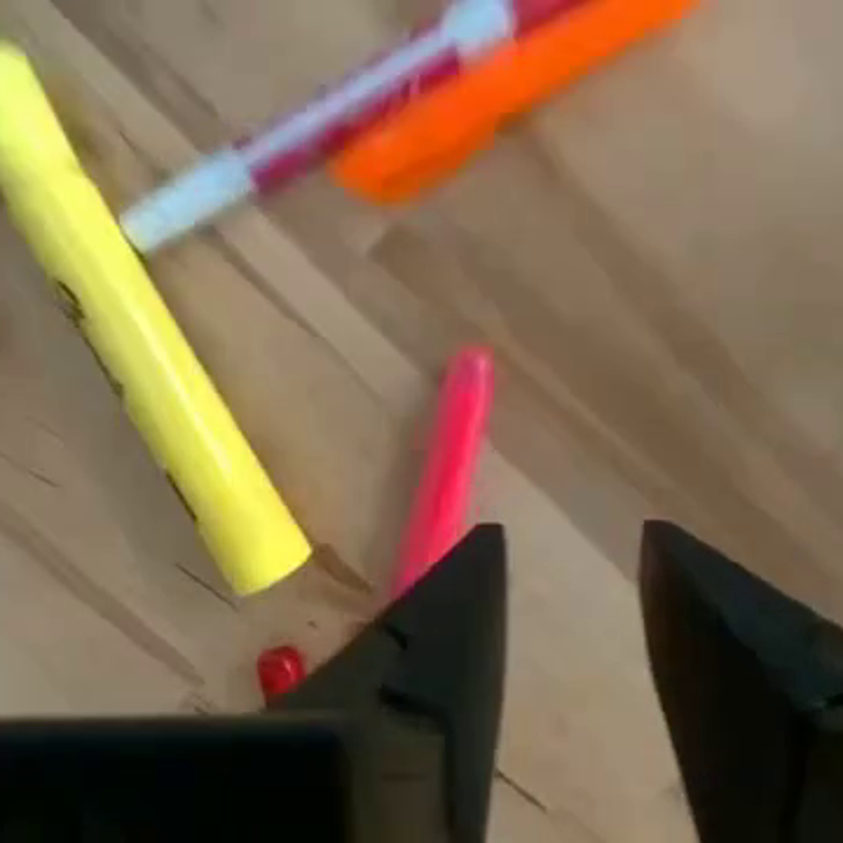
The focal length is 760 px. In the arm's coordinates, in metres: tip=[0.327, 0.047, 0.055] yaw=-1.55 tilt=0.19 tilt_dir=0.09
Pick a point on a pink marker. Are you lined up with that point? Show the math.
Pink marker: at (446, 469)
Spot straight below the gripper: (555, 455)
Offset right in the image: about -0.025 m
Offset up in the image: about -0.001 m
Image right, in the arm's axes = (cos(yaw), sin(yaw)) = (cos(-1.55), sin(-1.55)) = (0.021, -1.000)
Image up, in the arm's axes = (-sin(yaw), cos(yaw)) = (1.000, 0.021)
Move = offset right * image right + offset up * image up = -0.025 * (0.021, -1.000) + (-0.001) * (1.000, 0.021) = (-0.002, 0.025) m
Goal = tip + move = (0.327, 0.047) + (-0.002, 0.025) = (0.325, 0.072) m
Distance to move = sqrt((-0.002)^2 + 0.025^2) = 0.025 m
Lined up (within 0.02 m)? 0.025 >= 0.02, so no
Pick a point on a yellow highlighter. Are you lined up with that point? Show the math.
Yellow highlighter: at (120, 305)
Spot straight below the gripper: (555, 455)
Offset right in the image: about -0.087 m
Offset up in the image: about 0.035 m
Image right, in the arm's axes = (cos(yaw), sin(yaw)) = (cos(-1.55), sin(-1.55)) = (0.021, -1.000)
Image up, in the arm's axes = (-sin(yaw), cos(yaw)) = (1.000, 0.021)
Move = offset right * image right + offset up * image up = -0.087 * (0.021, -1.000) + 0.035 * (1.000, 0.021) = (0.033, 0.088) m
Goal = tip + move = (0.327, 0.047) + (0.033, 0.088) = (0.360, 0.135) m
Distance to move = sqrt(0.033^2 + 0.088^2) = 0.094 m
Lined up (within 0.02 m)? 0.094 >= 0.02, so no
